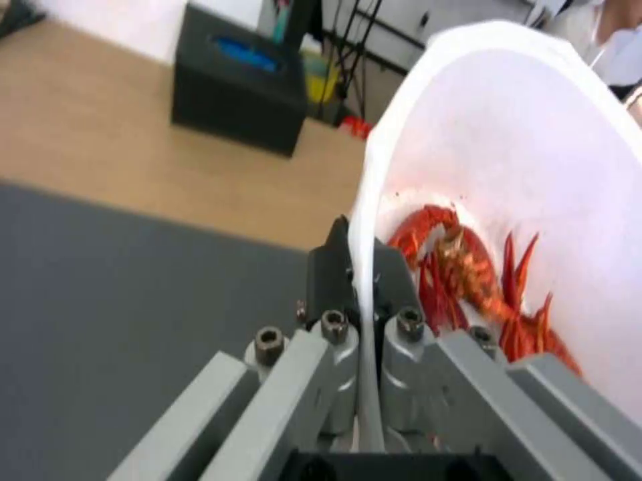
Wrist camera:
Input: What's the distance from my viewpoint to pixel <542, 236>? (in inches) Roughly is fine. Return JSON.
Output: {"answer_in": 9}
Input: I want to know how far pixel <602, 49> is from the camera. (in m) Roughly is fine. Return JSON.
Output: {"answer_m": 1.74}
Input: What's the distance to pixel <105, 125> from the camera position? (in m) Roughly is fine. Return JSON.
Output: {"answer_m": 0.46}
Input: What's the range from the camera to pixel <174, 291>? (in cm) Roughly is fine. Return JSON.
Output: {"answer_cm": 39}
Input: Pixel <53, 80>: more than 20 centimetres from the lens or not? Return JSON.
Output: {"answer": true}
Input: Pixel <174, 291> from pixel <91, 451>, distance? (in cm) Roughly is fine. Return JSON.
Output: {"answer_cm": 14}
